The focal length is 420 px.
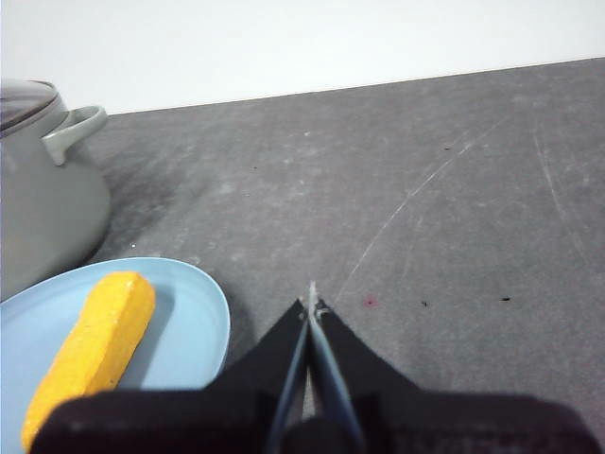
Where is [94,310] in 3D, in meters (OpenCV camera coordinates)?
(-0.138, 0.054, 0.274)

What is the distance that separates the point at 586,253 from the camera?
311mm

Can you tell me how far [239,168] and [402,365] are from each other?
0.342 metres

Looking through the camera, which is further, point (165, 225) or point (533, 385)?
point (165, 225)

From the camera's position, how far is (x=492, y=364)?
0.246 metres

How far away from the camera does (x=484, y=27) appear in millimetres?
672

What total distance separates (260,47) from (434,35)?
0.933 ft

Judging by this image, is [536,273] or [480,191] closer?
[536,273]

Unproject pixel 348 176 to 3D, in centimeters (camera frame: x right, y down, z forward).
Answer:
(4.2, -5.4, 46.7)

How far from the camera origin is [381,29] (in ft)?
2.254

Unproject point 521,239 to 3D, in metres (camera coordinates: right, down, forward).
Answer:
(0.165, 0.011, 0.335)

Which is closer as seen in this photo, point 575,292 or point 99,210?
point 575,292

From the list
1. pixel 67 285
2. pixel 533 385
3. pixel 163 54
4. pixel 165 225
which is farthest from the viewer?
pixel 163 54

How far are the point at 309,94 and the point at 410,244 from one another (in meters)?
0.480

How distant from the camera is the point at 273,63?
73.2 cm

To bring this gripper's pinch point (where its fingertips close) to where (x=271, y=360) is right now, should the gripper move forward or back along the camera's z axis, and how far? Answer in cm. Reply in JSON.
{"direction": "back", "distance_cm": 4.5}

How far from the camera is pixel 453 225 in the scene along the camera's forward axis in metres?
0.364

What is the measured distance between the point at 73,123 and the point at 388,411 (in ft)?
1.289

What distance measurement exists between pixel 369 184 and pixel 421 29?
37.7 cm

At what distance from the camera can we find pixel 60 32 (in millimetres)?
727

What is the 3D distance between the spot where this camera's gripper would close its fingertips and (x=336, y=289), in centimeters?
18.5

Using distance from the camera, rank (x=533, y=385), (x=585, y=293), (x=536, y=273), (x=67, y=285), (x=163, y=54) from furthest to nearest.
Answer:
(x=163, y=54) > (x=67, y=285) > (x=536, y=273) > (x=585, y=293) > (x=533, y=385)

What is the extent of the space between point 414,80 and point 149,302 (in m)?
0.603

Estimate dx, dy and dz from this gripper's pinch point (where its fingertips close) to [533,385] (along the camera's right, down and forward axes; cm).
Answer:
(12.1, 6.1, 9.8)

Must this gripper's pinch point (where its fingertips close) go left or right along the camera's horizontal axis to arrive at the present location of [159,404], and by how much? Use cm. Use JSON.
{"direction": "left", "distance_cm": 1.9}

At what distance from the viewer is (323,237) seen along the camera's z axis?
37.5cm

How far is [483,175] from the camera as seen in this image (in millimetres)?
427
